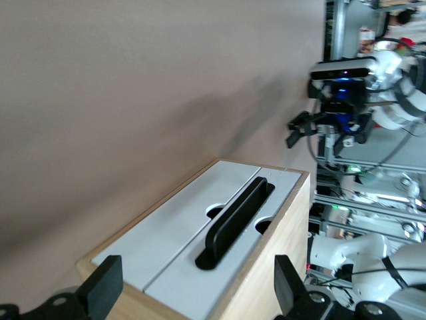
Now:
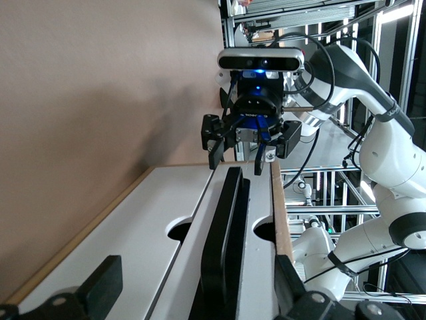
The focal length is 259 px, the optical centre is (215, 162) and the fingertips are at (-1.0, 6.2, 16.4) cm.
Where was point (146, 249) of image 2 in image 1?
[190, 219]
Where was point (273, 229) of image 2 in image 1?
[268, 225]
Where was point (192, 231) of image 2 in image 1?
[219, 214]
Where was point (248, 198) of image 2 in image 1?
[265, 200]
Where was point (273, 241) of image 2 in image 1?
[262, 233]
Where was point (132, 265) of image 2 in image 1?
[179, 227]
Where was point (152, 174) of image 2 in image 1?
[215, 165]
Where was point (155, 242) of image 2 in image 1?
[196, 216]
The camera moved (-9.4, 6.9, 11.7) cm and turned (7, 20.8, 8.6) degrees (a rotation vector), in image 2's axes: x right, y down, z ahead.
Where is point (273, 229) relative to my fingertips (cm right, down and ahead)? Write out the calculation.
In image 1: (268, 225)
Lens distortion: small
With the camera's turn undone = (268, 225) rotated by (-7, -20.8, -8.6) degrees = (185, 257)
Parallax in x = 185 − 273 = -88 px
Pixels from centre = 185 − 215 = -30 px
Depth = (focal length × move right − pixels from centre × move ahead) / parallax = (259 × (-9.4) − (-30) × 11.7) / (-88) = (-2434.6 − (-351)) / (-88) = -2083.6 / (-88) = 23.7 cm
Right of the camera = (x − centre x) × depth / focal length = (273 − 215) × 23.7 / 259 = 5.3 cm
Down from the camera = (y − centre y) × depth / focal length = (229 − 162) × 23.7 / 259 = 6.1 cm
From the fingertips = (right, down, depth) − fingertips = (5.3, 6.1, 23.7) − (-1.0, 6.2, 16.4) = (6.3, -0.1, 7.3) cm
Between the fingers? no
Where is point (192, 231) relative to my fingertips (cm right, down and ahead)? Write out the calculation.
In image 1: (219, 214)
Lens distortion: small
With the camera's turn undone = (219, 214) rotated by (-7, -20.8, -8.6) degrees = (131, 258)
Parallax in x = 131 − 192 = -61 px
Pixels from centre = 131 − 215 = -84 px
Depth = (focal length × move right − pixels from centre × move ahead) / parallax = (259 × (-9.4) − (-84) × 11.7) / (-61) = (-2434.6 − (-982.8)) / (-61) = -1451.8 / (-61) = 23.8 cm
Right of the camera = (x − centre x) × depth / focal length = (192 − 215) × 23.8 / 259 = -2.1 cm
Down from the camera = (y − centre y) × depth / focal length = (231 − 162) × 23.8 / 259 = 6.3 cm
From the fingertips = (right, down, depth) − fingertips = (-2.1, 6.3, 23.8) − (-1.0, 6.2, 16.4) = (-1.1, 0.1, 7.4) cm
Between the fingers? no
